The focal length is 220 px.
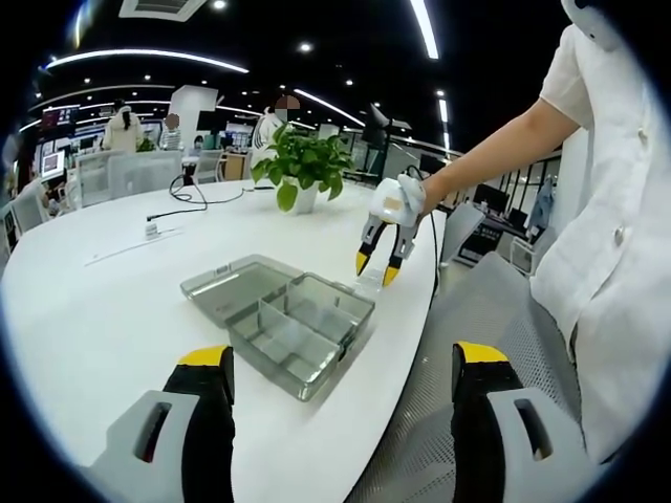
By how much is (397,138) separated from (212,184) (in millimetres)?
5428

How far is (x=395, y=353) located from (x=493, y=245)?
3.009 metres

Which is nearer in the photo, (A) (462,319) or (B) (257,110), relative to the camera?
(A) (462,319)

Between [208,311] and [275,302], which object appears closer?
[208,311]

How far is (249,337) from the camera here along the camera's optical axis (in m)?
0.244

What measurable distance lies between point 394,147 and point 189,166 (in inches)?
187.79

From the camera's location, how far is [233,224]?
1.896 feet

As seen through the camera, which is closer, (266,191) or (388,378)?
(388,378)

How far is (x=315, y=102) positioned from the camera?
477.1 cm

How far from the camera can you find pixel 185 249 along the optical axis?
0.395 meters

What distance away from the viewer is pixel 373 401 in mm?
201

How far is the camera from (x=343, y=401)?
197 mm

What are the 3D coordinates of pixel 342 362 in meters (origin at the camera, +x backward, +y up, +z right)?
(-0.250, -0.138, 0.002)

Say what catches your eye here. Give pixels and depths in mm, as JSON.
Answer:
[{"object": "potted plant", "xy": [303, 169], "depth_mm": 691}]

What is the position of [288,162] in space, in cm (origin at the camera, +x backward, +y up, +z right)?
(-68.2, 29.2, -17.4)

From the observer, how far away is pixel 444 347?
0.265 m

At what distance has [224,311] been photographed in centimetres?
24.2

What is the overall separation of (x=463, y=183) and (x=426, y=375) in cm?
33.0
